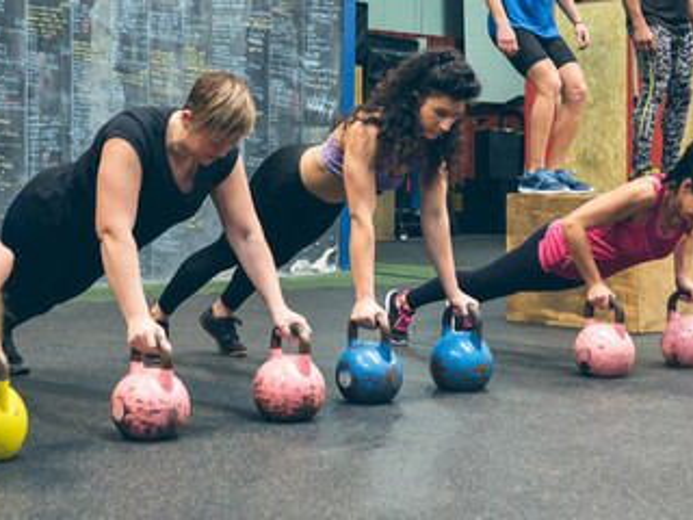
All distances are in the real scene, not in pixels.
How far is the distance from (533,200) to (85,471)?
294cm

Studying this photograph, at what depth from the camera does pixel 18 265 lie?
10.0ft

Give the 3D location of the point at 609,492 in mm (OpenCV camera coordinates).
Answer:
(442, 391, 2028)

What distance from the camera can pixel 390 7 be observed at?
12.9m

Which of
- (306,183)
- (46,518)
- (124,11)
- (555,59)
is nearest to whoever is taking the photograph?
(46,518)

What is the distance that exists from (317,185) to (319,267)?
4.12m

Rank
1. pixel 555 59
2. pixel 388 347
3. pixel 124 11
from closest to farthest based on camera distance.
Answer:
pixel 388 347, pixel 555 59, pixel 124 11

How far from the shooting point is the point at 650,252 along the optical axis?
3774 millimetres

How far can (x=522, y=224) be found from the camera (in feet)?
15.9

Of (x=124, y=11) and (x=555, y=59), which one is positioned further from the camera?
(x=124, y=11)

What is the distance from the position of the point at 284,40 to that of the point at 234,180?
4.60 metres

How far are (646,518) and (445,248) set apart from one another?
1583 mm

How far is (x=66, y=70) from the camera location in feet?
21.0

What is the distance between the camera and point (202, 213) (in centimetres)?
704

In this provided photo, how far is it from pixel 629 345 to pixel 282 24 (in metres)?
4.45

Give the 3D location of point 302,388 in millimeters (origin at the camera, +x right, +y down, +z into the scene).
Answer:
(-98, 282, 2619)

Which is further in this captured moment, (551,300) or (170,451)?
(551,300)

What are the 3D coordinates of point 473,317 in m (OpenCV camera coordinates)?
(0.33, 0.15, 3.11)

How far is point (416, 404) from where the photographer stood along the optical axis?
2945 millimetres

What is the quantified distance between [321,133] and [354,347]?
15.7 feet

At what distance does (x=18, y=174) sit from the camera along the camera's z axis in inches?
247

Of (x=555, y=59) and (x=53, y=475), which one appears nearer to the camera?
(x=53, y=475)

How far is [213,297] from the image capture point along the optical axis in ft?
20.4
